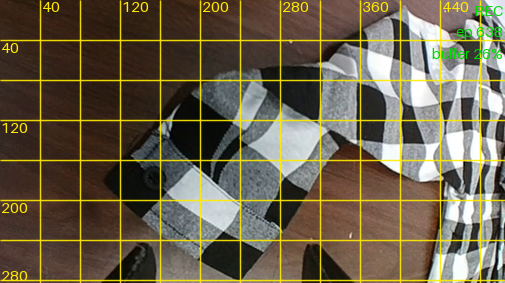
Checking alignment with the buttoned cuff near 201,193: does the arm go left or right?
Left
